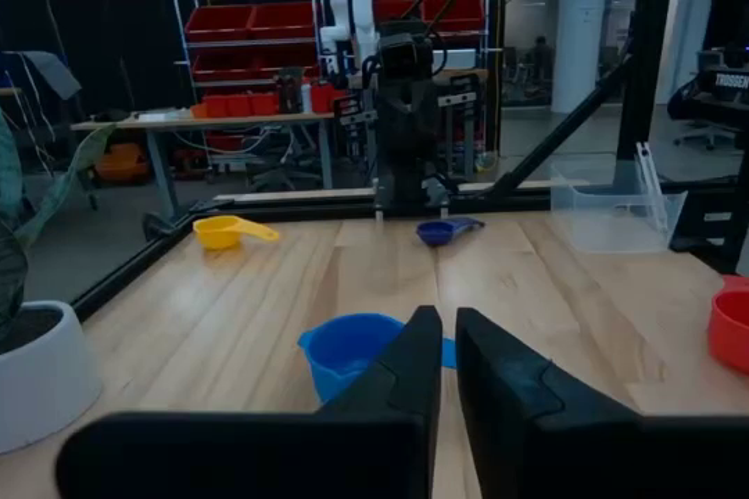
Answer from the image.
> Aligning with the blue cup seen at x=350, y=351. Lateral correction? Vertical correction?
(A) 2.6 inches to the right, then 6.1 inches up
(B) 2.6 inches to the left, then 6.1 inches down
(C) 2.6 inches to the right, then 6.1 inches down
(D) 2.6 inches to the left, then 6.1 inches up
B
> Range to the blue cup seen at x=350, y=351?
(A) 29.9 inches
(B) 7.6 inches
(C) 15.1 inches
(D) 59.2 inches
C
